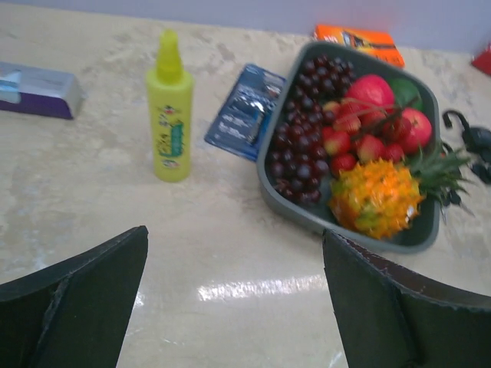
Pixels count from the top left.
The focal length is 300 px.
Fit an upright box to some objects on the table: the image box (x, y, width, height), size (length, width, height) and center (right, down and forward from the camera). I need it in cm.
- yellow glue bottle: [146, 30, 48, 152]; [4.2, 2.7, 20.5]; [-8.0, -5.8, 32.2] cm

